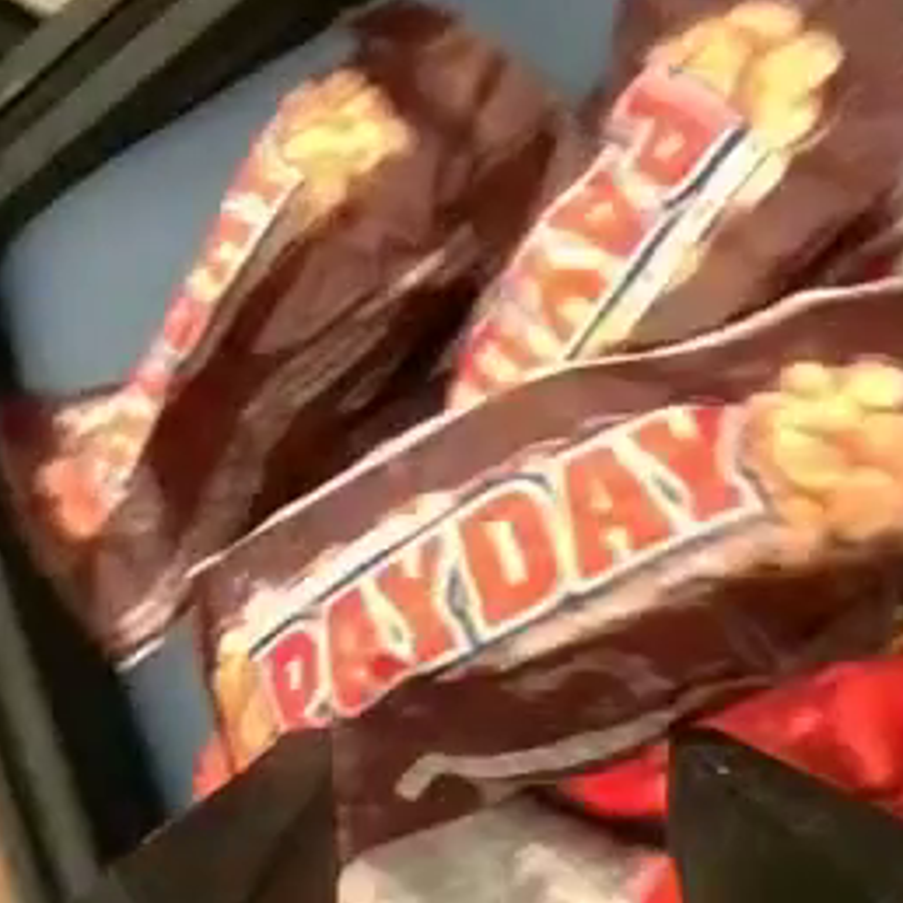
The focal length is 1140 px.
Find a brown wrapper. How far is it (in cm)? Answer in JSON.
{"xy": [393, 173], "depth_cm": 12.8}
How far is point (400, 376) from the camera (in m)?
0.137
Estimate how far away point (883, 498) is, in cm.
9.5
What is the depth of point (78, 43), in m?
0.167
